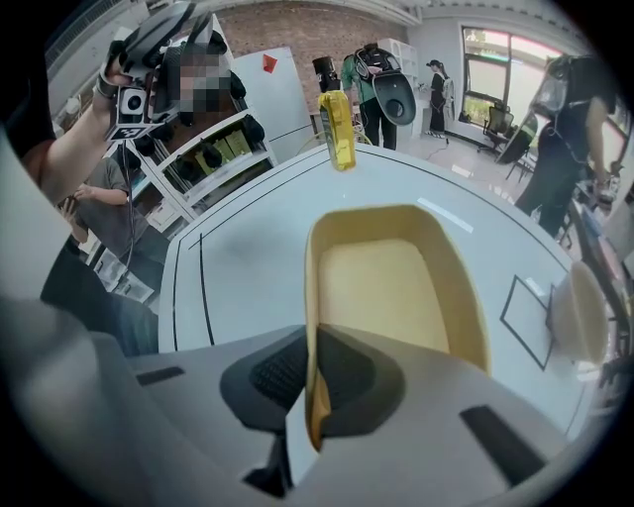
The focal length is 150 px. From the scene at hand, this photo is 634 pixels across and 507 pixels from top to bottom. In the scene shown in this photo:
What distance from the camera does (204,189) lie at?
1.137 m

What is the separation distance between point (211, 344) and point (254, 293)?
82 mm

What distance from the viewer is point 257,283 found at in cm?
17.3

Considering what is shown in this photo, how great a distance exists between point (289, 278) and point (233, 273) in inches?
3.50

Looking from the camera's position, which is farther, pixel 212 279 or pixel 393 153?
pixel 393 153

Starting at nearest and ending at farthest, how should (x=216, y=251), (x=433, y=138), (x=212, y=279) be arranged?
(x=212, y=279)
(x=216, y=251)
(x=433, y=138)

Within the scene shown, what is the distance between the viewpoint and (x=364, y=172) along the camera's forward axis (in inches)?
10.22

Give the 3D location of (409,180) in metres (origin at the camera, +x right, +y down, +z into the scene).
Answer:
(0.159, -0.121, 0.219)

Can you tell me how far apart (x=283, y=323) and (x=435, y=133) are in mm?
4161

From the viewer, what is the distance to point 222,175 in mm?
1175

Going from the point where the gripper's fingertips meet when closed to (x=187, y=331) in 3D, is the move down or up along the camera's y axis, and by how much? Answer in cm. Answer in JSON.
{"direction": "down", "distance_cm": 5.7}

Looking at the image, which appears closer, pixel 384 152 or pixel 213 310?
pixel 213 310

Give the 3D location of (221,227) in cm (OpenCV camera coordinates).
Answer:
(-19.3, -4.8, 27.0)

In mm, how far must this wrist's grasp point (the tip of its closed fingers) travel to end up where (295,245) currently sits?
110

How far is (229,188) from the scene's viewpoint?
1684 millimetres

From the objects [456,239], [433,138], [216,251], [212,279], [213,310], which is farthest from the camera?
[433,138]

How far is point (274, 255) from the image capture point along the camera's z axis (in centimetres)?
19.3

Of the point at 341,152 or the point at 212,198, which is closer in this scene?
the point at 341,152

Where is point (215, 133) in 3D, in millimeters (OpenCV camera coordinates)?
(-1016, -1181, 1086)

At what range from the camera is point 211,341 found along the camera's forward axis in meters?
0.140

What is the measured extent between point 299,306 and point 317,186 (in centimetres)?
21.4

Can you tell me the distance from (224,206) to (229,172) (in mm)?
1218

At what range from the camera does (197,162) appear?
1.107m

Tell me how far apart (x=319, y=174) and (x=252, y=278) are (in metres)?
0.242

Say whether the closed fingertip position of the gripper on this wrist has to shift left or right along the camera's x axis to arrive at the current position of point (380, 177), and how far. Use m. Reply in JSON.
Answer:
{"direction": "right", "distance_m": 0.121}

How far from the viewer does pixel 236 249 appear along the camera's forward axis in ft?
0.719

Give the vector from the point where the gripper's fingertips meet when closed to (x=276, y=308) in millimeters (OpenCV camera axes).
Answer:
(-36, 8, 44)
